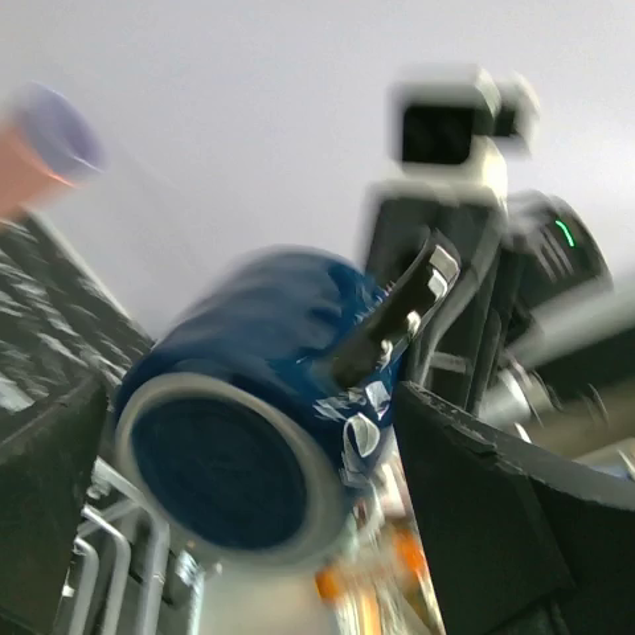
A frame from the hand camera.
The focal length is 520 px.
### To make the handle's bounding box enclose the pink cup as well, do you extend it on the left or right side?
left

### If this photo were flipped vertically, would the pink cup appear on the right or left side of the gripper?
left

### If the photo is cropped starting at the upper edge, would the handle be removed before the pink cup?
no

